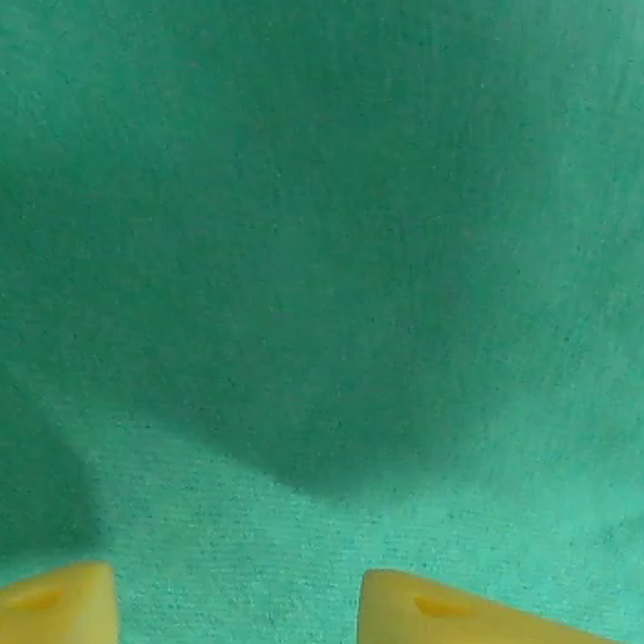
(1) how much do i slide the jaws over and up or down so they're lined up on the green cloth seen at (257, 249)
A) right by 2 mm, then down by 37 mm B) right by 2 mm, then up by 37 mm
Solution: B
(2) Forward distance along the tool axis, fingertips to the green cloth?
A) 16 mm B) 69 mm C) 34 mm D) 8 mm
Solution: C
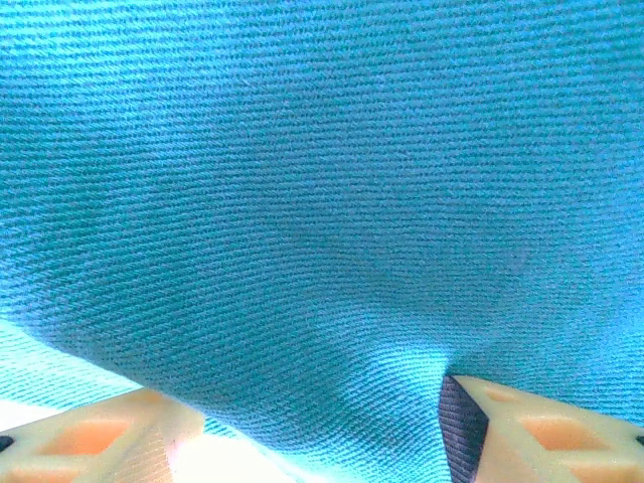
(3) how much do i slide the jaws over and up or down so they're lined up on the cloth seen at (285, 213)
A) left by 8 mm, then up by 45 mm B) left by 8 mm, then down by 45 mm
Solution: A
